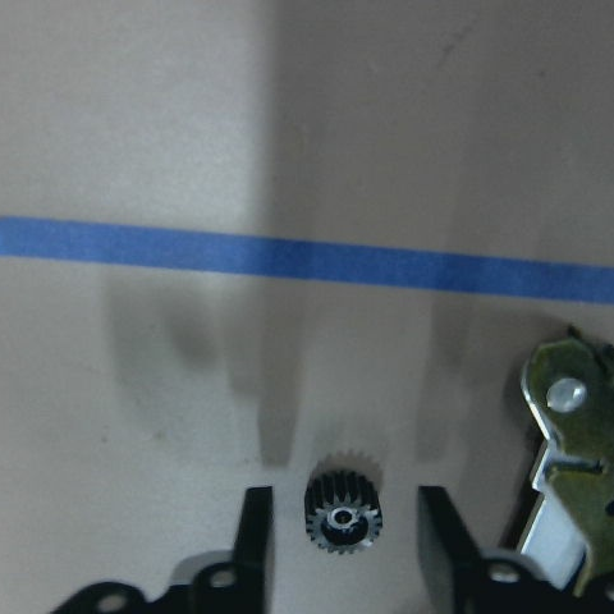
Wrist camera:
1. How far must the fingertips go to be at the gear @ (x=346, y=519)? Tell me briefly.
1.0 cm from the fingertips.
